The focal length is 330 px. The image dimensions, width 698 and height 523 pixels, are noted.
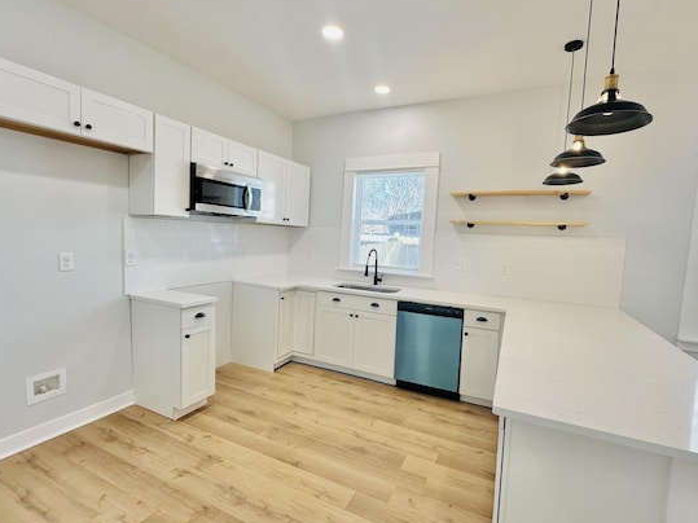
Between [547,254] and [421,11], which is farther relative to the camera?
[547,254]

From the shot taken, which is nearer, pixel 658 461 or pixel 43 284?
pixel 658 461

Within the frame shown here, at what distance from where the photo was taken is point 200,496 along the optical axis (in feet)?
5.92

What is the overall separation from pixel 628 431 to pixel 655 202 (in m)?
2.60

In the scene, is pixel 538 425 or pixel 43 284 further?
pixel 43 284

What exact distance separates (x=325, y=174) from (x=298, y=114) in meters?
0.78

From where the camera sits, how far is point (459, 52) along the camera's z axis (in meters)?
2.47

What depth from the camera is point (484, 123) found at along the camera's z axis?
317cm

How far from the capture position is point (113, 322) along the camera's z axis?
2623mm

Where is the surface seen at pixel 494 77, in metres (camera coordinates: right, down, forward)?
(1.28, -1.62, 2.80)

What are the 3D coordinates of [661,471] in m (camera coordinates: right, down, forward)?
(0.98, 0.66, 0.97)

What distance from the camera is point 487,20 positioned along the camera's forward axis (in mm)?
2085

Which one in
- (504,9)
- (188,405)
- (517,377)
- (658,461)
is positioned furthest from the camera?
(188,405)

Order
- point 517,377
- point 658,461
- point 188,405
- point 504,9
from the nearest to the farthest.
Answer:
point 658,461
point 517,377
point 504,9
point 188,405

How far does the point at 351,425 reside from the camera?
2492 mm

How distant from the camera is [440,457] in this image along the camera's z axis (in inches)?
84.3

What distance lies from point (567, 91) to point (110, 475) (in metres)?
4.38

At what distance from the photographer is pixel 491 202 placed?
3.17 m

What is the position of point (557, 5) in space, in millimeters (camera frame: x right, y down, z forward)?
(1262, -1542, 1899)

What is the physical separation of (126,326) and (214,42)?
2.33 m

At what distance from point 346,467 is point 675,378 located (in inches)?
68.6

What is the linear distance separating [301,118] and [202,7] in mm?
2002

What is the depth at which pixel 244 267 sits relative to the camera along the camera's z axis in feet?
12.3
